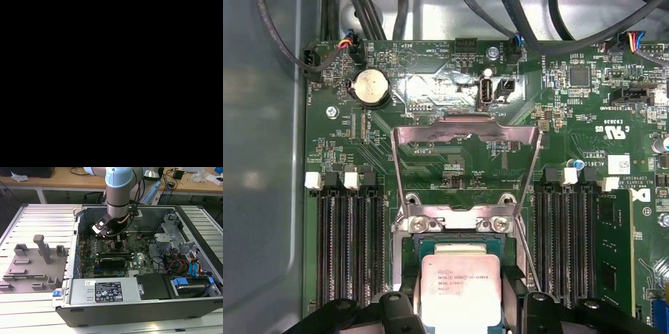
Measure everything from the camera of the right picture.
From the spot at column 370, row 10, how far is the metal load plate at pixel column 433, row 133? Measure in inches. 3.6 inches
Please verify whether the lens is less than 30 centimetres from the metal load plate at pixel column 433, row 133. yes
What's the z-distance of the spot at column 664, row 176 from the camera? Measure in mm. 161 millimetres
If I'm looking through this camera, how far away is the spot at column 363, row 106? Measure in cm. 16.3 centimetres
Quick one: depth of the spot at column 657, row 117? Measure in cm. 16.4 centimetres
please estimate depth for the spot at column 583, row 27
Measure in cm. 17.9 centimetres
